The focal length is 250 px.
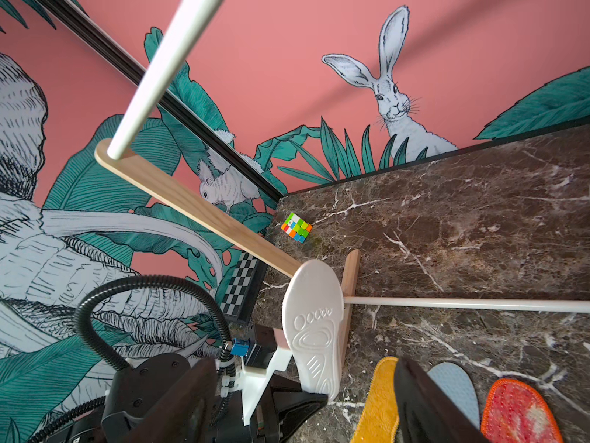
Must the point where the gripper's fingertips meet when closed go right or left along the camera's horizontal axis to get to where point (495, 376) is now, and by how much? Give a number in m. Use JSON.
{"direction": "right", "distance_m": 0.258}

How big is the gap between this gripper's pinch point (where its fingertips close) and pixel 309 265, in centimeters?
13.5

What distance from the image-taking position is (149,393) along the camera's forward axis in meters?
0.22

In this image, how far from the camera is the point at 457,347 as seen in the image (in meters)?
0.35

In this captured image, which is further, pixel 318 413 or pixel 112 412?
pixel 318 413

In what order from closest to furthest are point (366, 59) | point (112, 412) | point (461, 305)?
point (112, 412) < point (461, 305) < point (366, 59)

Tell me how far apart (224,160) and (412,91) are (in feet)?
1.98

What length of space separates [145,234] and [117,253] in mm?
75

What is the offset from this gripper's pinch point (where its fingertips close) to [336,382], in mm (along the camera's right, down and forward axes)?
(51, 142, 221)

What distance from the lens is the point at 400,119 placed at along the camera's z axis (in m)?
0.54

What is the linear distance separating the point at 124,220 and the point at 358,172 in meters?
0.64

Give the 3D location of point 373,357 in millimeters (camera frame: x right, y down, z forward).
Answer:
(139, 223, 426)

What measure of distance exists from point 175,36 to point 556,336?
47.2cm

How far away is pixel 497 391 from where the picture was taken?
0.30 metres

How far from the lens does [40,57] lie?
575 millimetres

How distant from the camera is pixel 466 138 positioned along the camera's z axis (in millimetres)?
520

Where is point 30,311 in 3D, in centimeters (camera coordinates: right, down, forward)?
(-55.1, 17.4, 52.8)

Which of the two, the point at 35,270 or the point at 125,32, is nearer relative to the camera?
the point at 35,270

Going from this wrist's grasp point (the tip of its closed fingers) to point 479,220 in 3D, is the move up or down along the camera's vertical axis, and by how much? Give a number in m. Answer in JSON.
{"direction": "up", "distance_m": 0.054}

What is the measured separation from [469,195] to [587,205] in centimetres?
14.8

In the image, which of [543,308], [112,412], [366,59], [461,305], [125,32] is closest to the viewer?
[112,412]

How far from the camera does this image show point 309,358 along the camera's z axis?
0.28 m

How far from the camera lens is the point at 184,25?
0.432 ft

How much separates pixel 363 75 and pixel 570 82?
32.6 centimetres

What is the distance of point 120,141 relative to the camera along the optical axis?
230 mm

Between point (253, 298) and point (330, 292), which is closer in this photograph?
point (330, 292)

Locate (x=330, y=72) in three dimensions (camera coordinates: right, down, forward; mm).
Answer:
(75, -287, 516)
